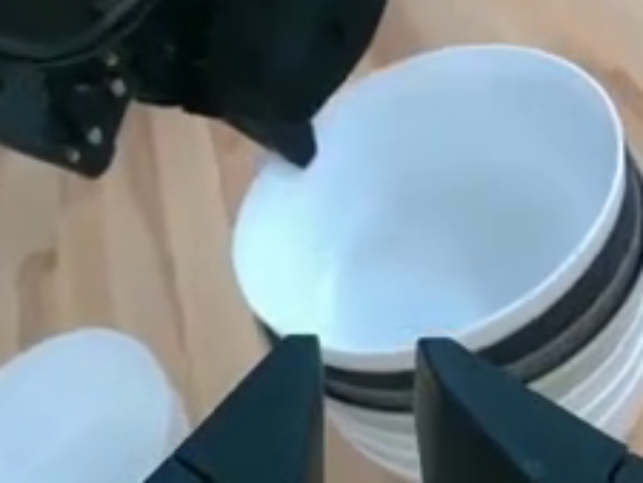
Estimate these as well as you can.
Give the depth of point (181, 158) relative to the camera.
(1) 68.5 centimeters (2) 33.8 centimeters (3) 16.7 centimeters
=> 1
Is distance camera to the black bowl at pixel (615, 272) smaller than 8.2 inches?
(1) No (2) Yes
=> 1
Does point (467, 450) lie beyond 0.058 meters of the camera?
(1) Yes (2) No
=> 1
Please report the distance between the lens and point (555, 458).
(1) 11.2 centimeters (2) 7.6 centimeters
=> 2
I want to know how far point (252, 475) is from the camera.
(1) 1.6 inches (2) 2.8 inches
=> 2
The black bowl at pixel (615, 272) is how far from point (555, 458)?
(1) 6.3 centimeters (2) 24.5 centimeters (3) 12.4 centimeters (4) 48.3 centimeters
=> 2
